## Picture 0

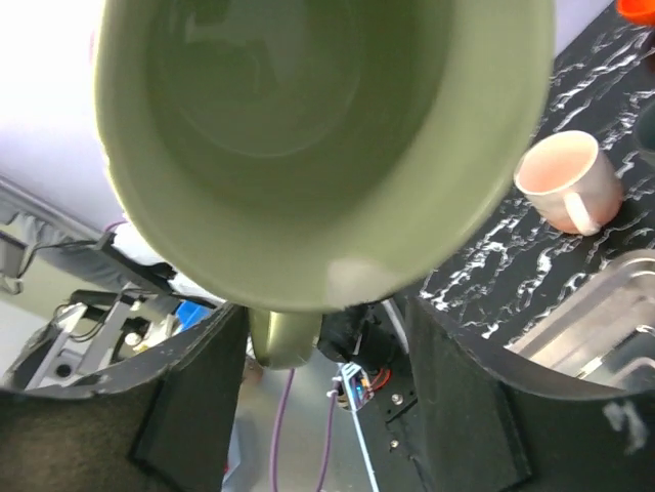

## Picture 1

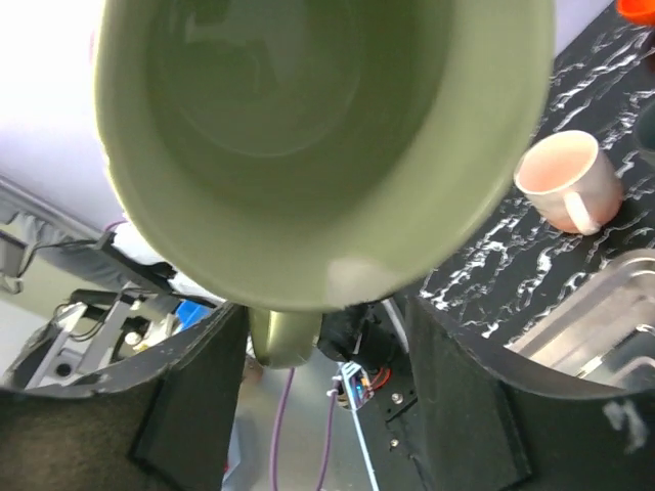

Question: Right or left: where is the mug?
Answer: right

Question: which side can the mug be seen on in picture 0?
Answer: right

